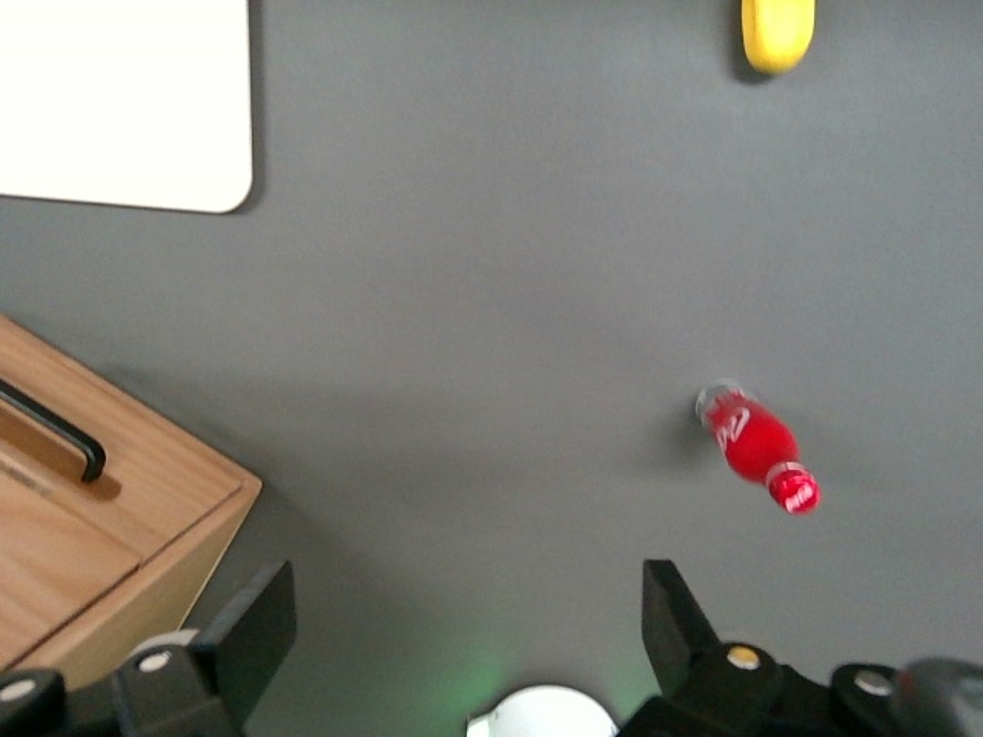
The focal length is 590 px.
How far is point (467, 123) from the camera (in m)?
0.51
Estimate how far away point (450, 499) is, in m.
0.60
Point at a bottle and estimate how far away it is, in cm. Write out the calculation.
Location: (756, 441)
Endpoints: (736, 471), (783, 423)
Span in the image = sqrt((783 - 736)**2 + (471 - 423)**2) = 67 px
Actual span ~ 5.0 cm
Depth = focal length * actual span / span in the image = 590 * 5.0 / 67 = 44.0 cm
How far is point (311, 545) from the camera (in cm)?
62.8
